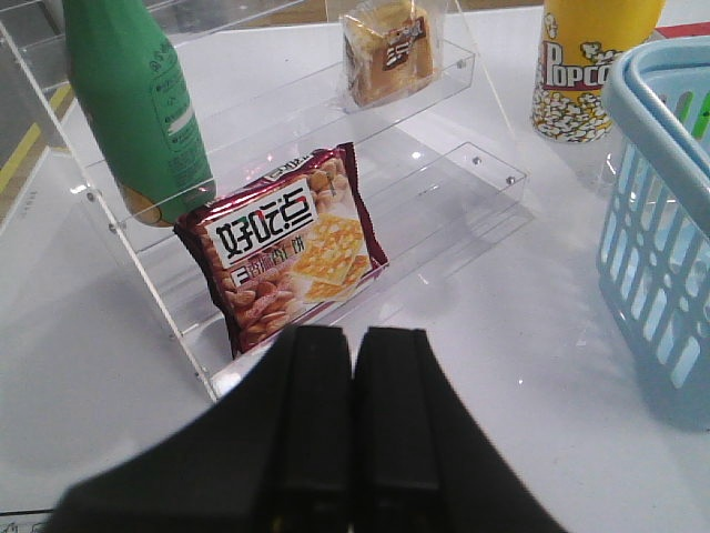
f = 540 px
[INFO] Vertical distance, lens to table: 36.7 centimetres.
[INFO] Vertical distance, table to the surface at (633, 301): 4.0 centimetres.
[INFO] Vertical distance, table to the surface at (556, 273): 0.0 centimetres.
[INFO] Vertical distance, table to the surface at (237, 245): 10.4 centimetres.
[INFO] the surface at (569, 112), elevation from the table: 4.2 centimetres.
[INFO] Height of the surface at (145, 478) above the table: 30.2 centimetres.
